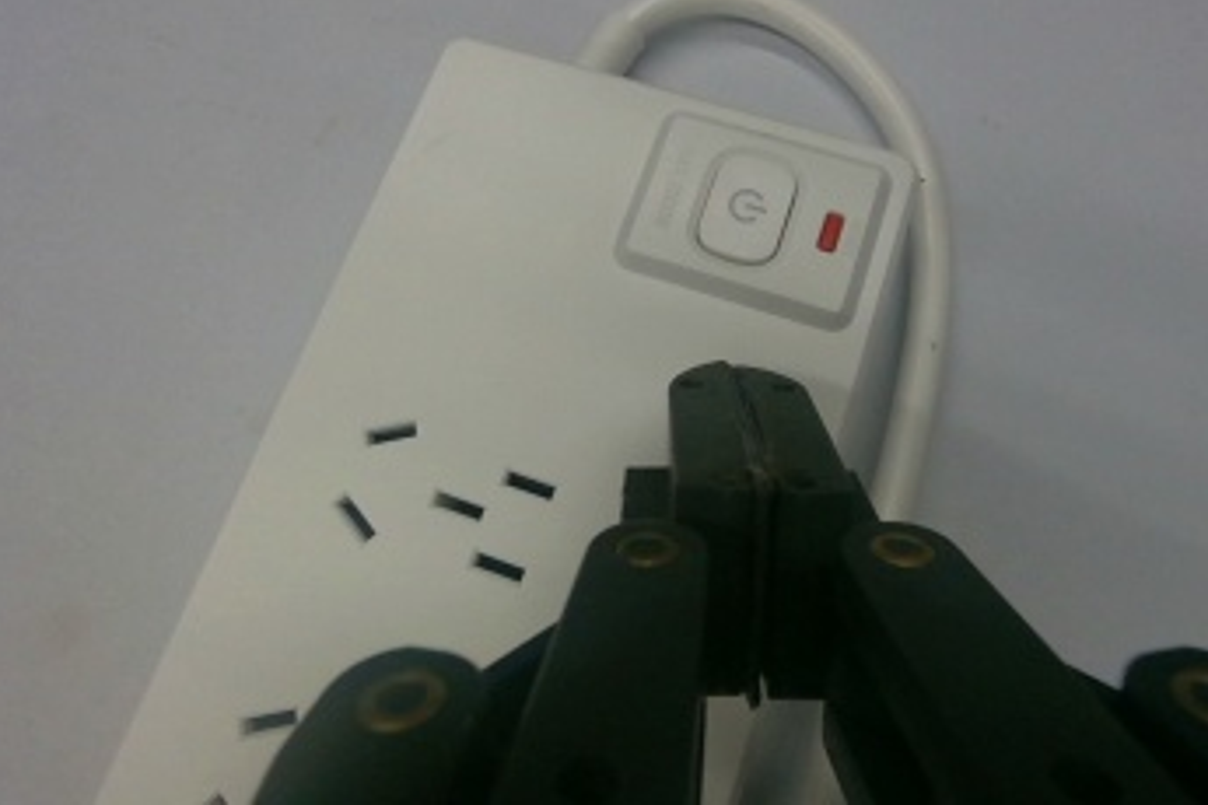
1. Can you estimate how wide the power button actually is in metres? Answer in JSON.
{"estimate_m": 0.013}
2. how far away is the small red indicator light near (831,225) from the power strip near (621,236)
Answer in metres. Answer in JSON.
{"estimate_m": 0.033}
